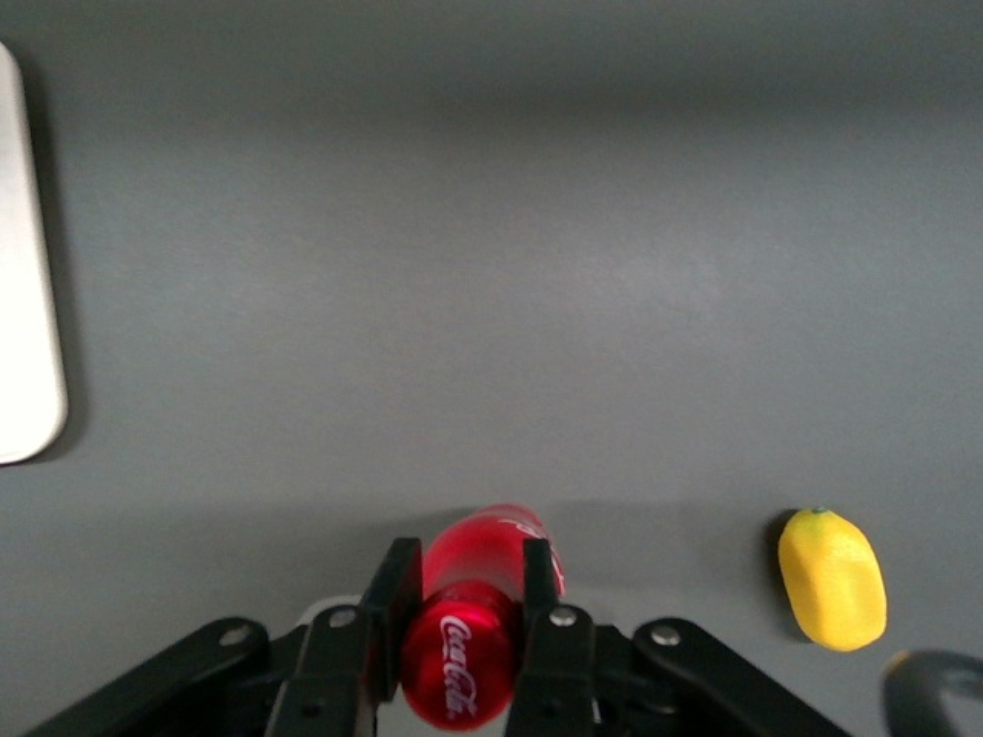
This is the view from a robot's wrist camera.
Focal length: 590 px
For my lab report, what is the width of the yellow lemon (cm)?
The real width of the yellow lemon is roughly 5.1 centimetres.
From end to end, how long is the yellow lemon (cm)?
The true length of the yellow lemon, not its pixel size, is 7.9 centimetres.
